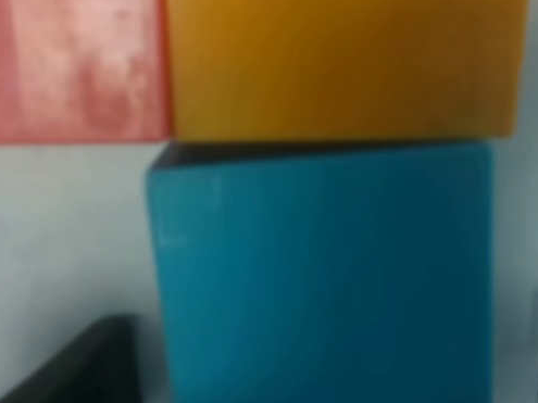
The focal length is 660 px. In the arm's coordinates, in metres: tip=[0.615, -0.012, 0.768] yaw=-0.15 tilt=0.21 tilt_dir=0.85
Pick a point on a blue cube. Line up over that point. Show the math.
Blue cube: pixel (325, 287)
Spot straight below the gripper: (324, 343)
Error right in the image ≈ -0.004 m
Error up in the image ≈ 0.021 m
Image right, in the arm's axes = (cos(yaw), sin(yaw)) = (cos(-0.15), sin(-0.15)) = (0.989, -0.149)
Image up, in the arm's axes = (-sin(yaw), cos(yaw)) = (0.149, 0.989)
Move = error right × image right + error up × image up = -0.004 × (0.989, -0.149) + 0.021 × (0.149, 0.989) = (-0.001, 0.021) m
Goal = tip + move = (0.615, -0.012) + (-0.001, 0.021) = (0.614, 0.009) m
Length of the move = √((-0.001)² + 0.021²) = 0.021 m
Lined up to begin with (within 0.02 m)? 0.021 ≥ 0.02, so no
